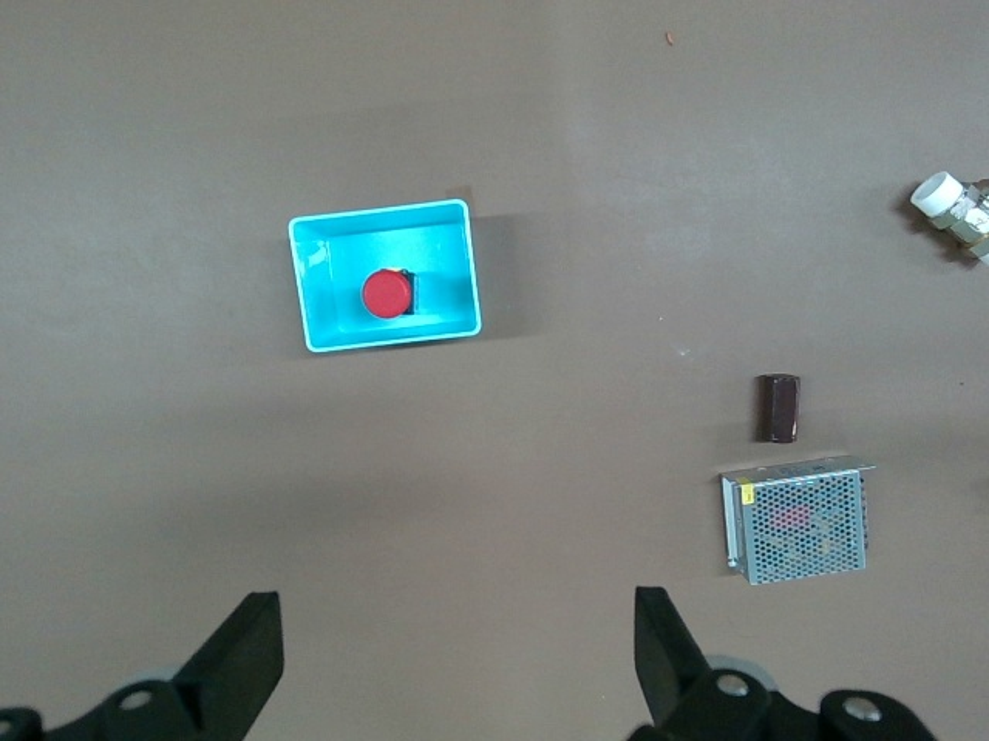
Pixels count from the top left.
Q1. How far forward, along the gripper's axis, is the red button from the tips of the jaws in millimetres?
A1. 319 mm.

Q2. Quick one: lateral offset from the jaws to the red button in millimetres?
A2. Left: 79 mm.

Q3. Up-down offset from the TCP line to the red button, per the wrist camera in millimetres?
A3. Up: 100 mm.

